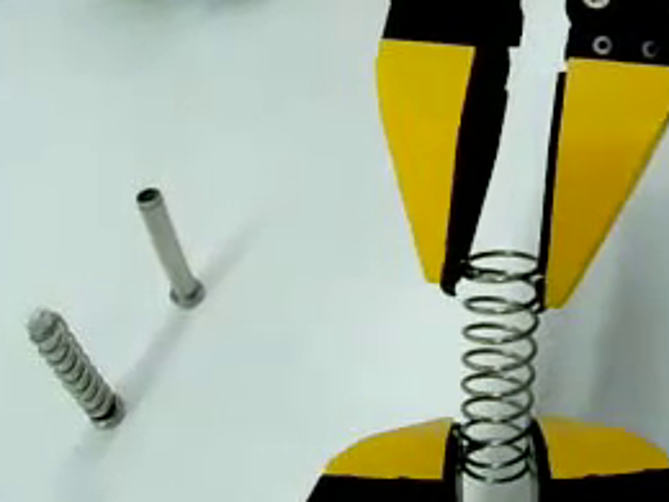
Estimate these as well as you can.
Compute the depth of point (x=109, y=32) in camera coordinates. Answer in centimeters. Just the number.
57.3
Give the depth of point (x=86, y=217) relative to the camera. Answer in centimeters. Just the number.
31.4
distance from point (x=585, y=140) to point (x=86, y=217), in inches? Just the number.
11.9
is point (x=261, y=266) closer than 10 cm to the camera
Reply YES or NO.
NO
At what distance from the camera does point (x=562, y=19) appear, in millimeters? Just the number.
486
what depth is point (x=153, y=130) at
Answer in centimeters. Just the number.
38.4
